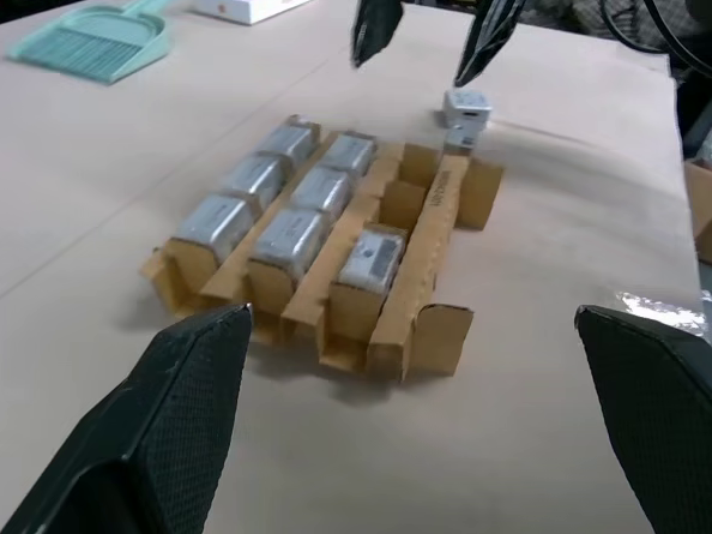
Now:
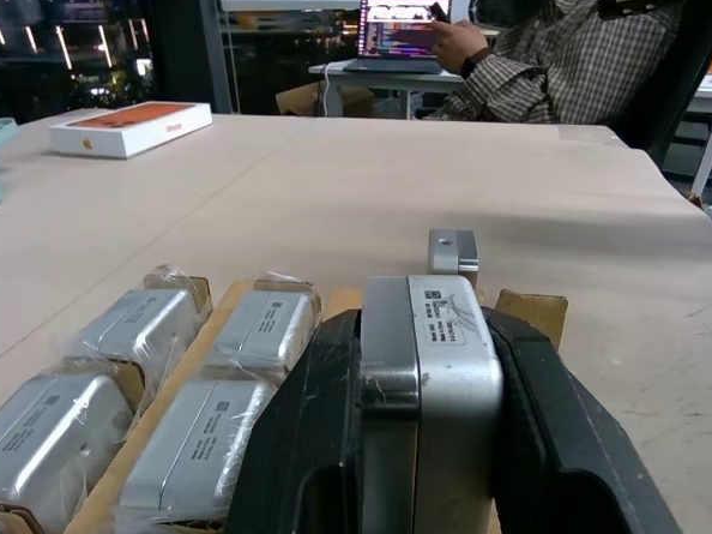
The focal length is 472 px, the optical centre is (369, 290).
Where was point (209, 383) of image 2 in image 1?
[322, 170]
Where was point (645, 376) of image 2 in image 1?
[553, 224]
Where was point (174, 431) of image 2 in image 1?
[309, 183]
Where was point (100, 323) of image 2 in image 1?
[269, 138]
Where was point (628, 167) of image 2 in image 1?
[653, 93]
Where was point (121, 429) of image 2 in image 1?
[281, 185]
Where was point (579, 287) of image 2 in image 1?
[546, 173]
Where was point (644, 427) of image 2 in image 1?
[534, 244]
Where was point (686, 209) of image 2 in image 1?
[669, 135]
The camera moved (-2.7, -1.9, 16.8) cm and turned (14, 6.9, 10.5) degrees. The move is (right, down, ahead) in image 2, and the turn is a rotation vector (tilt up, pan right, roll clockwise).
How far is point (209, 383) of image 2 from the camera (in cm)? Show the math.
Same point in image 1: (322, 170)
Lens distortion: small
Corrected for the turn = (322, 170) rotated by (-14, -6.9, -10.5) degrees = (255, 302)
Disparity in y = 302 - 383 = -81 px
Pixels from centre = 302 - 290 = 12 px
Depth = (focal length · move down - pixels from centre · move ahead) / disparity = (472 · (-1.9) - 12 · 16.8) / (-81) = (-896.8 - 201.6) / (-81) = -1098.4 / (-81) = 13.6 cm
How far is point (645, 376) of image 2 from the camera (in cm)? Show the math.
Same point in image 1: (553, 224)
Lens distortion: small
Corrected for the turn = (553, 224) rotated by (-14, -6.9, -10.5) degrees = (485, 314)
Disparity in x = 485 - 645 = -160 px
Pixels from centre = 485 - 369 = 116 px
Depth = (focal length · move right - pixels from centre · move ahead) / disparity = (472 · (-2.7) - 116 · 16.8) / (-160) = (-1274.4 - 1948.8) / (-160) = -3223.2 / (-160) = 20.1 cm
